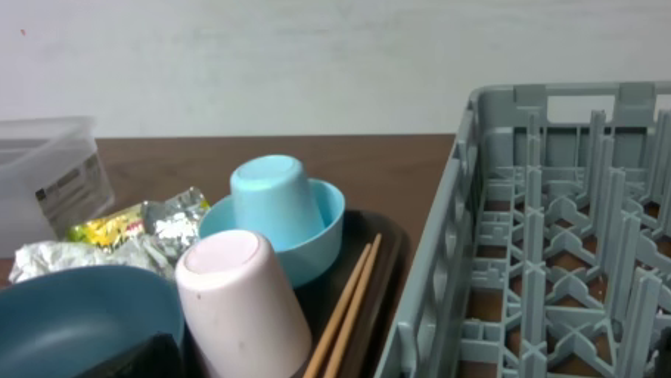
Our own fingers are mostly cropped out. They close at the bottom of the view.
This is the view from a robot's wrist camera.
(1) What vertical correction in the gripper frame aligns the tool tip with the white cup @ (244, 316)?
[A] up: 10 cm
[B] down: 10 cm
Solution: [B] down: 10 cm
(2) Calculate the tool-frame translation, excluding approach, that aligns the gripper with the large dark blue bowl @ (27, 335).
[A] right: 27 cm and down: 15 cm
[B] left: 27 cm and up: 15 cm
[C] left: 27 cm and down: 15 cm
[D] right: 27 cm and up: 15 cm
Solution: [C] left: 27 cm and down: 15 cm
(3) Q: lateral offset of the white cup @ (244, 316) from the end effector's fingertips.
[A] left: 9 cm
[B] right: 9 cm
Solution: [A] left: 9 cm
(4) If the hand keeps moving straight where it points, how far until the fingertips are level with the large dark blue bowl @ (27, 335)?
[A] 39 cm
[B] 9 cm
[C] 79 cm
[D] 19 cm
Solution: [D] 19 cm
